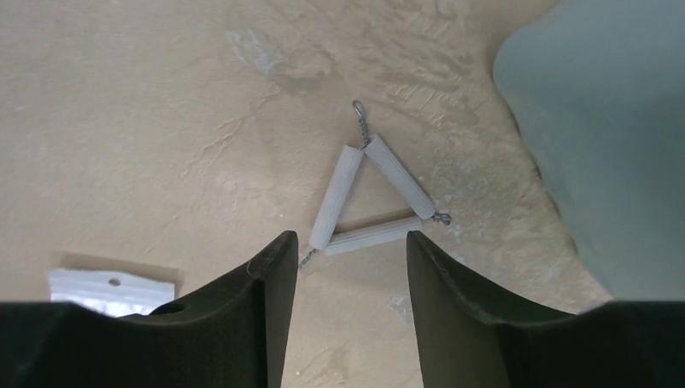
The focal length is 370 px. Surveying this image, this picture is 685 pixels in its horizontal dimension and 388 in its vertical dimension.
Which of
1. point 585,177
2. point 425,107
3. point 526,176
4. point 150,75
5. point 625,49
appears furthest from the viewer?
point 526,176

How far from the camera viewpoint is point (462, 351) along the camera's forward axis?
0.069m

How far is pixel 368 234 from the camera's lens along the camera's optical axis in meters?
0.207

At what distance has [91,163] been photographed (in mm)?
175

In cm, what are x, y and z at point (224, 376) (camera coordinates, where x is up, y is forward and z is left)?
(-3.3, 6.7, 2.1)

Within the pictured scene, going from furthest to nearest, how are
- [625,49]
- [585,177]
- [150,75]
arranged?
[150,75] → [585,177] → [625,49]

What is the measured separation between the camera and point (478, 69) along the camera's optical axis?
184 millimetres

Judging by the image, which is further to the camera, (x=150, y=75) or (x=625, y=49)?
(x=150, y=75)

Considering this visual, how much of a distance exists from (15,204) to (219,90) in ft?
0.360

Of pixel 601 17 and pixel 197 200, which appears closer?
pixel 601 17

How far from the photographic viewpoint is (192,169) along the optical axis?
0.600 feet

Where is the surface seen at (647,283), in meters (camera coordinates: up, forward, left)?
(-0.034, 0.135, -0.115)

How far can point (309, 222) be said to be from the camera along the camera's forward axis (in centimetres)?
20.3

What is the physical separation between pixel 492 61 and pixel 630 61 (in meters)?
0.099

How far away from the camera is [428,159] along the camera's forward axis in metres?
0.199

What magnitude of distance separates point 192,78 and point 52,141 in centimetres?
6.8

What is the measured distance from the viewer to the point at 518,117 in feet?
0.598

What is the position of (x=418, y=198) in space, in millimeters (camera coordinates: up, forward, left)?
(-2, 200, -41)

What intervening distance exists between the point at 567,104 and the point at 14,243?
0.248 metres

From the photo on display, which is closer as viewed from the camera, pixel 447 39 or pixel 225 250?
pixel 447 39

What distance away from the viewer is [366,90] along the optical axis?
0.180m

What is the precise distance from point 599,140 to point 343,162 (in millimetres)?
112

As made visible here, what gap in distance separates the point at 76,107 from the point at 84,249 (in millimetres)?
72
